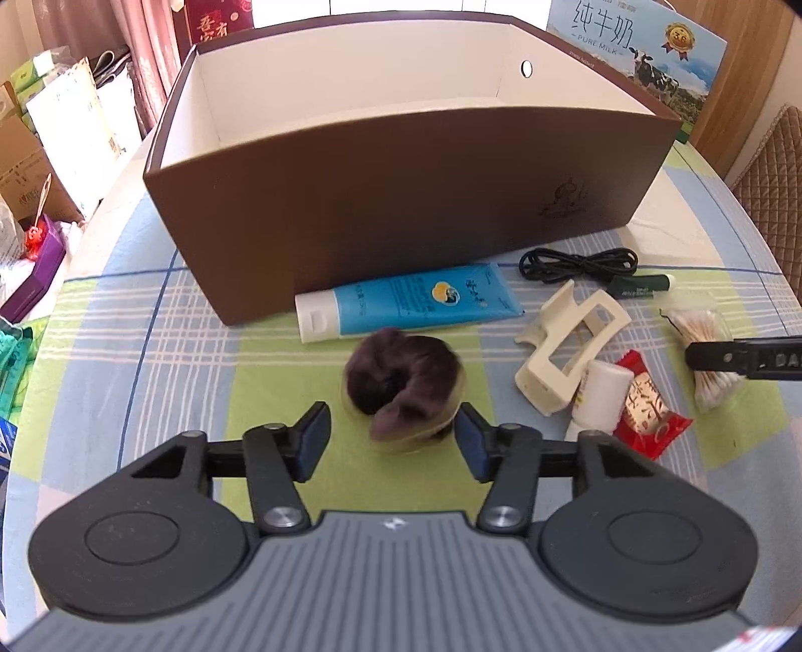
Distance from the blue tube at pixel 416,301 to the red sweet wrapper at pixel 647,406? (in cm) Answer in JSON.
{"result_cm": 14.9}
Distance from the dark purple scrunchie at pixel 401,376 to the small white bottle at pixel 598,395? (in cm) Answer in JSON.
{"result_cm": 10.0}
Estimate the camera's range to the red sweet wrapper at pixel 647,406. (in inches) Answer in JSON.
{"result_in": 6.6}
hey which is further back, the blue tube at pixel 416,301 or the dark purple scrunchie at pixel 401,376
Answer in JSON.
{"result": "blue tube"}
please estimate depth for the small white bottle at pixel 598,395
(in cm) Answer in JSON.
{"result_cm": 16.3}
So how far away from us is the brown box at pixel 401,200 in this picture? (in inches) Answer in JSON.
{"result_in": 7.1}
